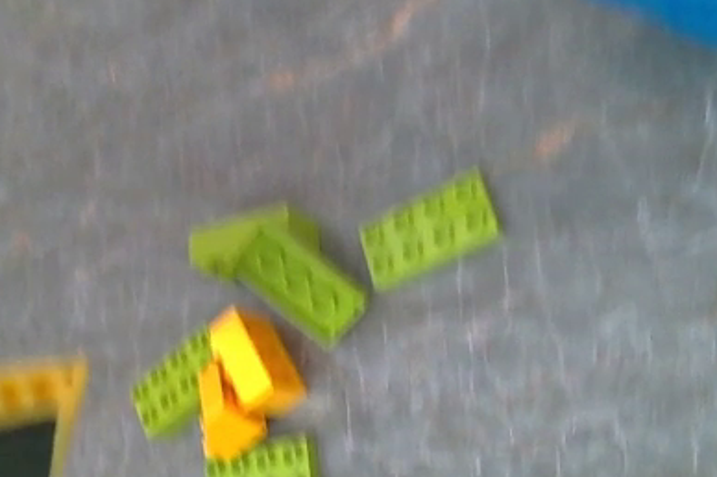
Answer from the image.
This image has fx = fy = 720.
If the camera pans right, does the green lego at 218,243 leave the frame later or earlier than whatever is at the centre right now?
Earlier.
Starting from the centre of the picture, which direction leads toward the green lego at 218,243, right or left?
Left.
